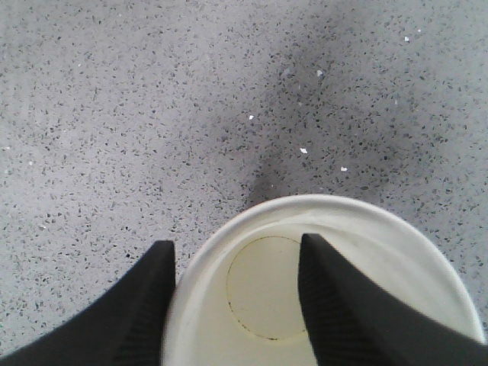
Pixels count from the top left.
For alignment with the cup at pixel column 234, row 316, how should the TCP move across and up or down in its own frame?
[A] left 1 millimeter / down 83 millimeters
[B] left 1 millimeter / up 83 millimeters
[A] left 1 millimeter / down 83 millimeters
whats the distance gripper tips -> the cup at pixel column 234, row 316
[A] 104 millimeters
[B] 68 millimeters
[A] 104 millimeters
